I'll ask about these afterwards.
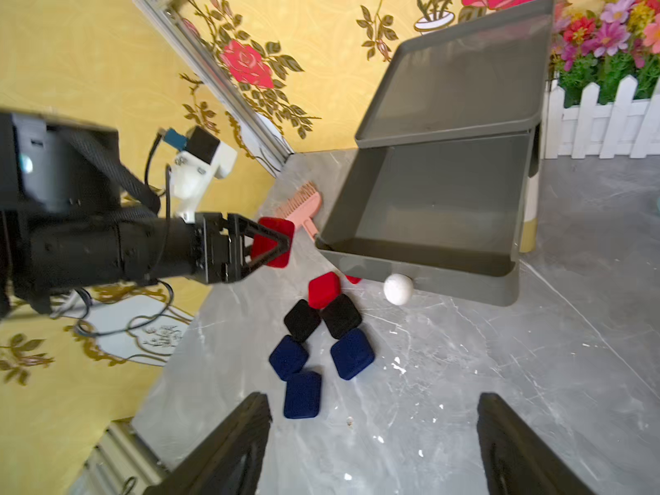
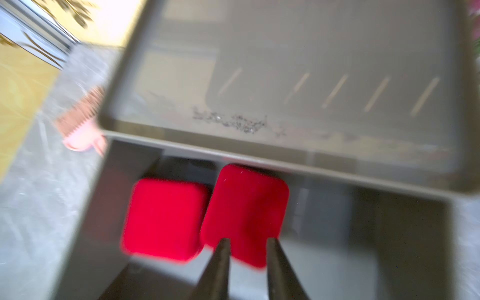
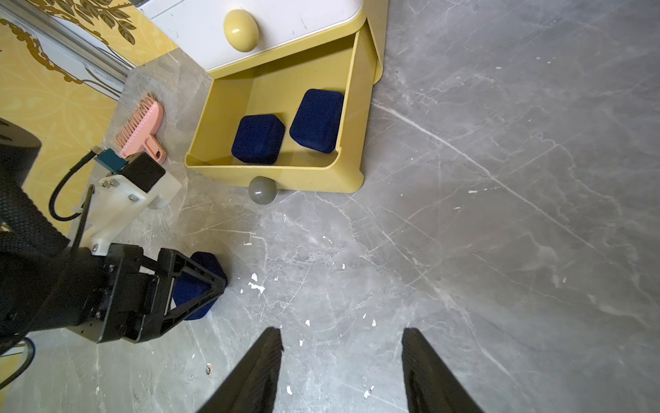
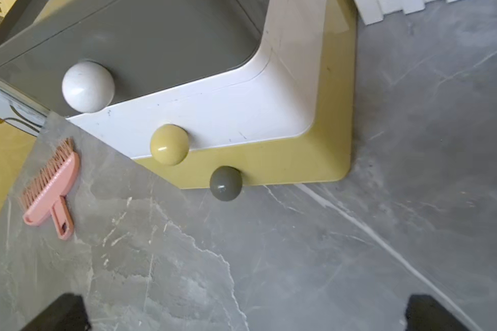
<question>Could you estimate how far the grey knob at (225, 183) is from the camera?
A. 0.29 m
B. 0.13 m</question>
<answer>A</answer>
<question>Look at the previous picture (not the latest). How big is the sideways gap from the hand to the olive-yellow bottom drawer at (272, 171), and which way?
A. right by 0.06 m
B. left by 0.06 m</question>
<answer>B</answer>
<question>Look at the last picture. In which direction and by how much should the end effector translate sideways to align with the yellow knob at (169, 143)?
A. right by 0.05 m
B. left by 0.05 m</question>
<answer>B</answer>
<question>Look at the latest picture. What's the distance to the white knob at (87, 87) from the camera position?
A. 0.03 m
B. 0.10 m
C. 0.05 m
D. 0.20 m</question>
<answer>D</answer>
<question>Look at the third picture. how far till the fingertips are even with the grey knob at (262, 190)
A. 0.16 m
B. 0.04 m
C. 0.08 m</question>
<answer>A</answer>
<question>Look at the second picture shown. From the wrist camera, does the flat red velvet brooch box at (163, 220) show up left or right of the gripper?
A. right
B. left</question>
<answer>B</answer>
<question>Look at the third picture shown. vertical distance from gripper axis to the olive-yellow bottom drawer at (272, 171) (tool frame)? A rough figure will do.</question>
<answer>Up by 0.02 m</answer>
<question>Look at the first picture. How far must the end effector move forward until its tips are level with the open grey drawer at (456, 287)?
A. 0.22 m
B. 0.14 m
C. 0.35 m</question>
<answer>B</answer>
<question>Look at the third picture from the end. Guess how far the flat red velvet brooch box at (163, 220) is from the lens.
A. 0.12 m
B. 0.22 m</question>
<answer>A</answer>
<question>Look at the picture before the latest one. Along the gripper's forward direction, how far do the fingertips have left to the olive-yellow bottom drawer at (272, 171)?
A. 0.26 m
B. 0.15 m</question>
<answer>B</answer>
